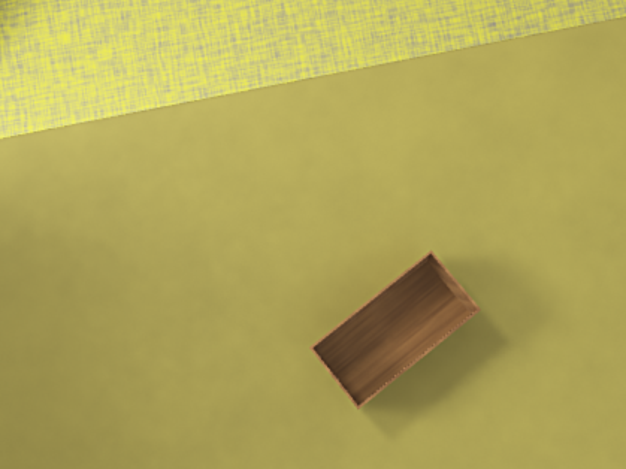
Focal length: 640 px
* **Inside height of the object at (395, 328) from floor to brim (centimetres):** 3cm
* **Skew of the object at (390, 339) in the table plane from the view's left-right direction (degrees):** 38 deg
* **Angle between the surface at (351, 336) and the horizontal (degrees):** 1 deg
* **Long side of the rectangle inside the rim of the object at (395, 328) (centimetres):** 10cm
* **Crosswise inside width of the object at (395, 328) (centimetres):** 5cm
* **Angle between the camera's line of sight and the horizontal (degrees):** 76 deg
